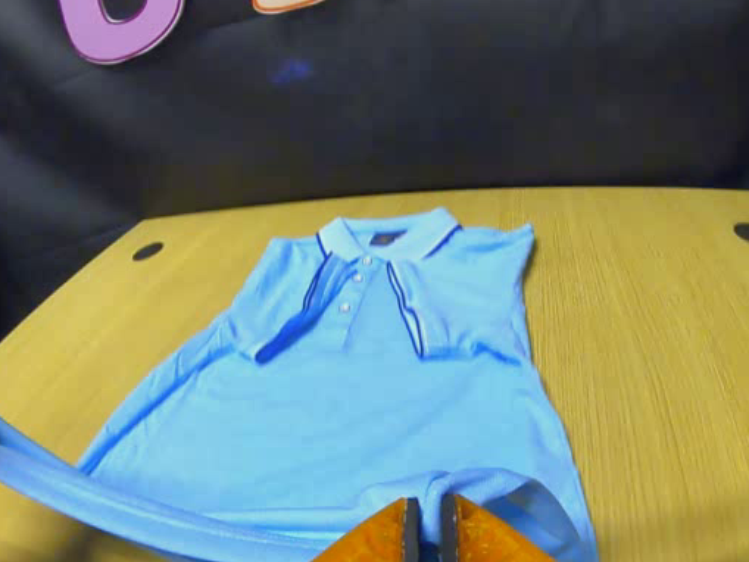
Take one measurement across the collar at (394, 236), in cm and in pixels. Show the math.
Physical size ~ 15.9 cm
Edge pixels: (322, 244), (455, 230)
Size in pixels = sqrt((455 - 322)**2 + (244 - 230)**2) = 134 px
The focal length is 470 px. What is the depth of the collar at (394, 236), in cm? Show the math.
Distance = focal length * physical size / size in pixels = 470 * 15.9 / 134 = 55.8 cm
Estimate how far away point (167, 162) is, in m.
0.624
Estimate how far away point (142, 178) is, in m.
0.639
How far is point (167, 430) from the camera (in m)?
0.305
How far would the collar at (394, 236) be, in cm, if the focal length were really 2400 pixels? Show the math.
Distance = focal length * physical size / size in pixels = 2400 * 15.9 / 134 = 284.8 cm
